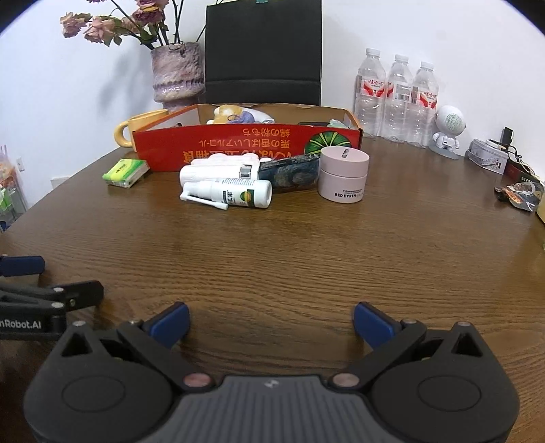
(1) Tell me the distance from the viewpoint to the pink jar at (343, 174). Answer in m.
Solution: Looks like 0.246 meters.
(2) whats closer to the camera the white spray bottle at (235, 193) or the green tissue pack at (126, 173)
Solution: It's the white spray bottle.
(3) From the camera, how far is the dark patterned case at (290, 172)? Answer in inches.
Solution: Its depth is about 10.1 inches.
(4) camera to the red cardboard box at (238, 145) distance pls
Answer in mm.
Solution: Maybe 304 millimeters.
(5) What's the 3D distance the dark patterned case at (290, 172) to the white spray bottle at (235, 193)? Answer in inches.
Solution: Just about 2.4 inches.
